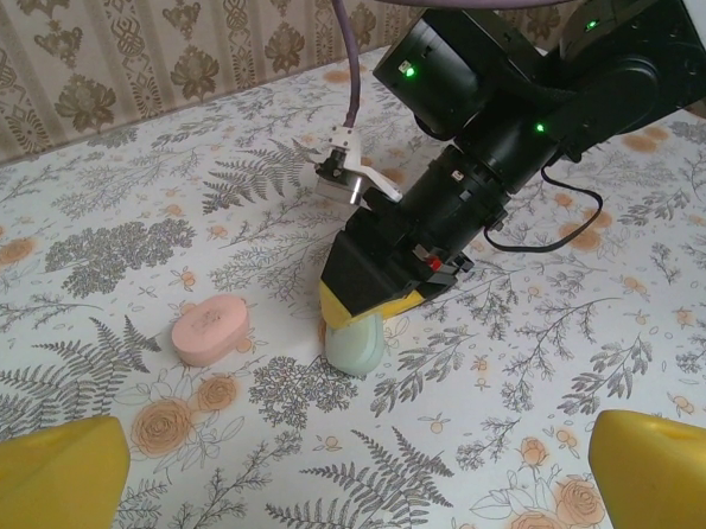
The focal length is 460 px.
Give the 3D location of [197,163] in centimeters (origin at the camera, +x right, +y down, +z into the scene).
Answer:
(-17.4, -11.4, 51.6)

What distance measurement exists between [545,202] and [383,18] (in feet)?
1.509

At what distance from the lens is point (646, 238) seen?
0.459 m

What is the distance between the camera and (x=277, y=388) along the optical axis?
33.6cm

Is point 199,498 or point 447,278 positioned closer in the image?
point 199,498

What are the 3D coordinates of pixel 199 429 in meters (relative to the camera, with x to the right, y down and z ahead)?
(-0.105, 0.113, 0.313)

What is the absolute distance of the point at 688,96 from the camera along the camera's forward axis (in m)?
0.232

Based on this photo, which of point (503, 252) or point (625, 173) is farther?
point (625, 173)

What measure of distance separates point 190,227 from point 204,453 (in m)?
0.225

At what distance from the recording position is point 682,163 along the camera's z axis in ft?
1.806

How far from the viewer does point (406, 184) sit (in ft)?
1.654

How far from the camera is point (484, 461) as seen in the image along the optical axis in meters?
0.305

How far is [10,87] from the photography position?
0.498m

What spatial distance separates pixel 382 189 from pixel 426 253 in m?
0.076

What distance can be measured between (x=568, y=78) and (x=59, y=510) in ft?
0.896

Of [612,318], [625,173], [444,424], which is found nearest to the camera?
[444,424]

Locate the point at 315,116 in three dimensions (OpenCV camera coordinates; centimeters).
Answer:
(-4.9, -19.0, 59.3)

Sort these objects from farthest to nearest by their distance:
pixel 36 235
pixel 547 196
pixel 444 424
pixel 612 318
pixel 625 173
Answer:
pixel 625 173
pixel 547 196
pixel 36 235
pixel 612 318
pixel 444 424

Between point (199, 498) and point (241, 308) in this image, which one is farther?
point (241, 308)

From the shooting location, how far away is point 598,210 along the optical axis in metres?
0.482

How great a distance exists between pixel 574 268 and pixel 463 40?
259 mm

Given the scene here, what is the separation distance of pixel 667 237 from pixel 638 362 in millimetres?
168

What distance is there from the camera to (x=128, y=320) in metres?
0.371
